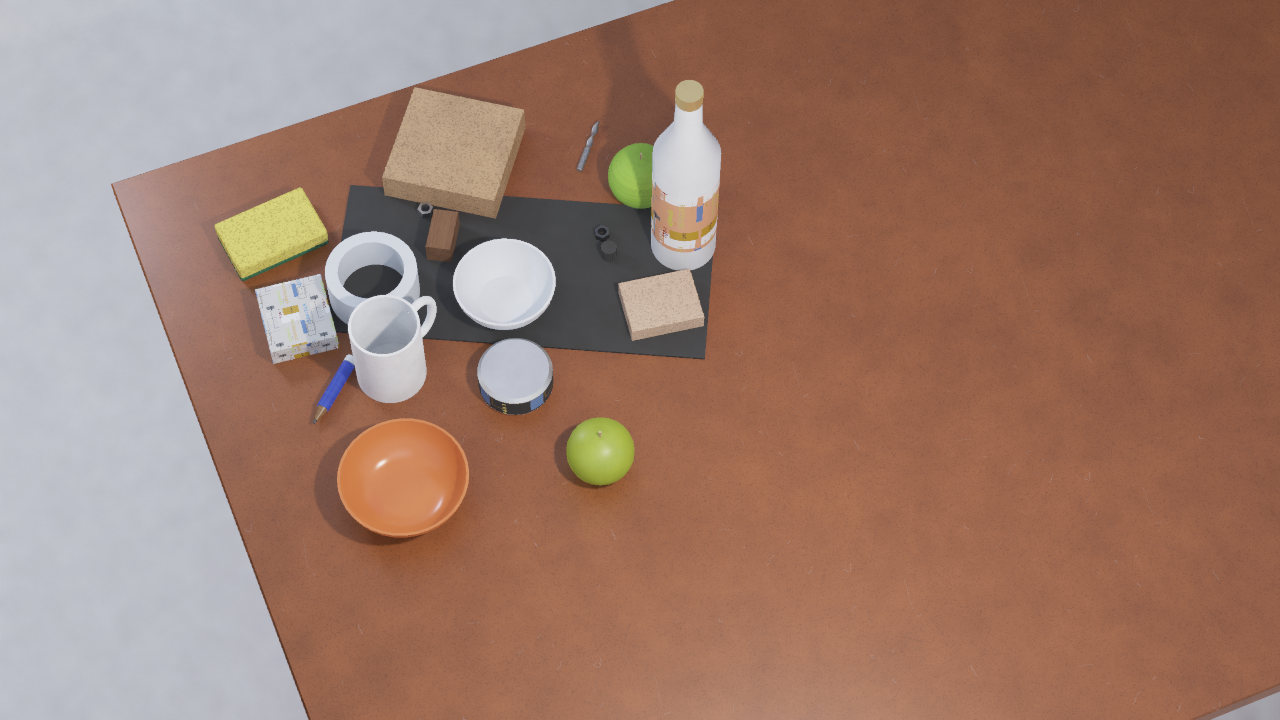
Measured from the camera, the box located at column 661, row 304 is two hundred eighty-one centimetres away.
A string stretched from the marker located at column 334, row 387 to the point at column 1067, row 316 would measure eighty-five centimetres.
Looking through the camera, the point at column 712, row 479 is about two hundred seventy-two centimetres away.
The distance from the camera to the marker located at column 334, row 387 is two hundred seventy-six centimetres.
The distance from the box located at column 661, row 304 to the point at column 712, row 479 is twenty-two centimetres.
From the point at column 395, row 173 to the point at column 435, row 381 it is twenty-seven centimetres.
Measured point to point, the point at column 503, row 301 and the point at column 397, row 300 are sixteen centimetres apart.
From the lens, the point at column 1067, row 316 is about two hundred eighty-three centimetres away.
